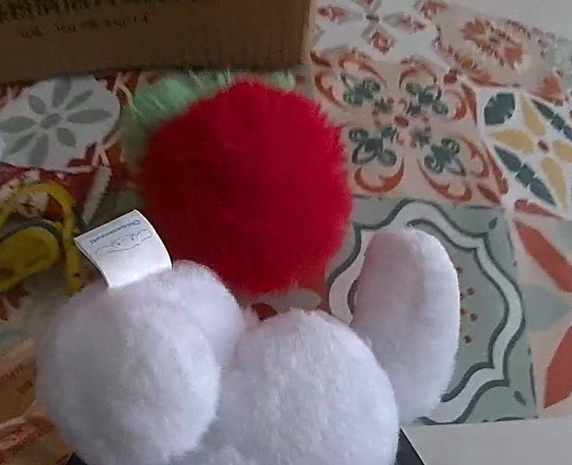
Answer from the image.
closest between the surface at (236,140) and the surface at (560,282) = surface at (236,140)
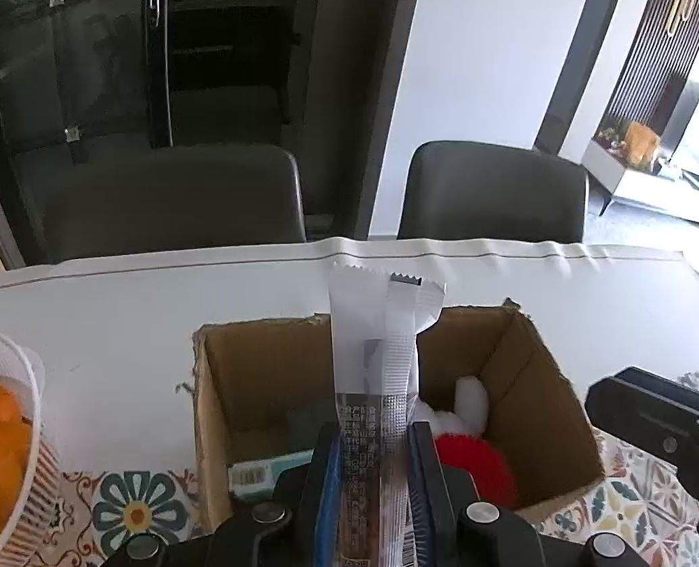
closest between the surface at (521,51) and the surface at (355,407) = surface at (355,407)
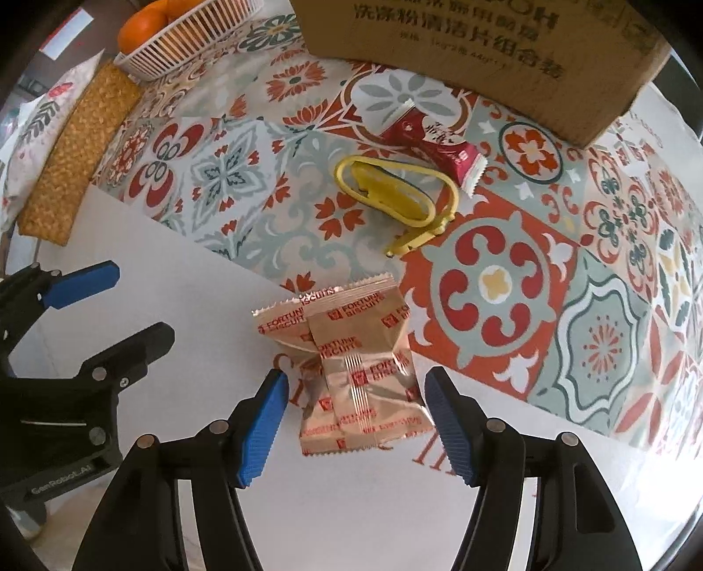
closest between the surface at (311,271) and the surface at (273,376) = surface at (273,376)
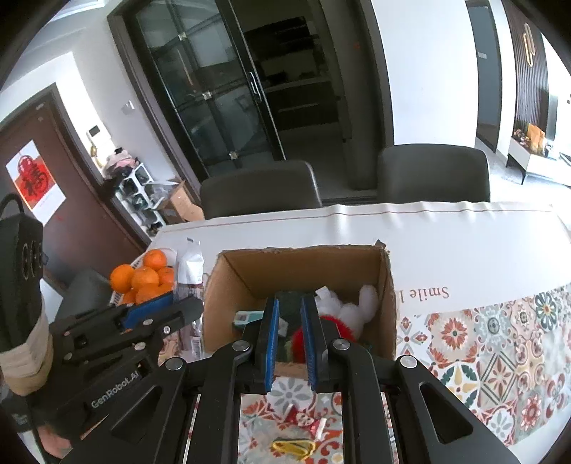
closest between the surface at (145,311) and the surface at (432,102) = surface at (145,311)
